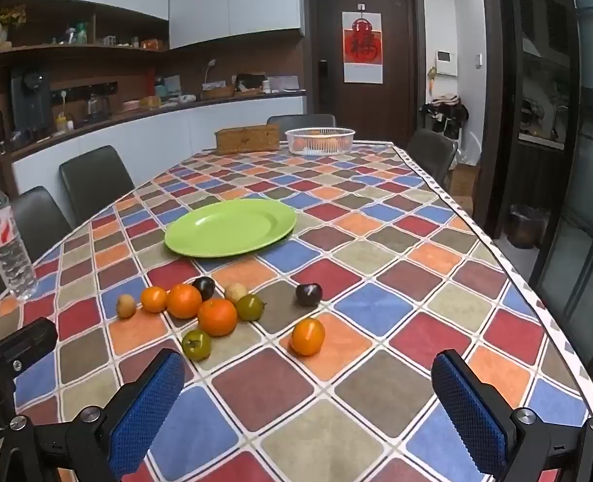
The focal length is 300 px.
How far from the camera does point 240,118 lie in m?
2.083

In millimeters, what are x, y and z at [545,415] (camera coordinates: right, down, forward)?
(214, 146, 157)

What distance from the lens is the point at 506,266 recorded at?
35.1 centimetres

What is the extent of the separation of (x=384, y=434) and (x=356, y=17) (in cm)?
278.3

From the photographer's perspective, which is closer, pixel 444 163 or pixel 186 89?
pixel 444 163

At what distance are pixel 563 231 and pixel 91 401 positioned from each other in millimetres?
1717

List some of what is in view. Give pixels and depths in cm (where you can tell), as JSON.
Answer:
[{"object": "white basket", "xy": [320, 141], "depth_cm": 100.7}, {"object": "woven box", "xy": [247, 138], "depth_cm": 113.9}, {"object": "water bottle", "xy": [7, 247]}, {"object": "empty green plate", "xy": [229, 228], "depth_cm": 50.4}]

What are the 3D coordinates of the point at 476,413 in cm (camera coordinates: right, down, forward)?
(5.2, 5.0, 6.5)

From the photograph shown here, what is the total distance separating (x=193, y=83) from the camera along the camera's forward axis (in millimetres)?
2209

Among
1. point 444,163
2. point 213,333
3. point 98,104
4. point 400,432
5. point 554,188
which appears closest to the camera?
point 400,432

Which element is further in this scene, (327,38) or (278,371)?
(327,38)

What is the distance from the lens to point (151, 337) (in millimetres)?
282

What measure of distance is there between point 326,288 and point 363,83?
2.446 meters

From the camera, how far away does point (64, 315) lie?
31.3 centimetres

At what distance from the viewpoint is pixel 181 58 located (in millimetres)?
2098

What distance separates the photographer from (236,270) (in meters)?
0.391

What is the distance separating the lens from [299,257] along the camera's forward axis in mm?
412

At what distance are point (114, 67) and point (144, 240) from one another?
200.0 cm
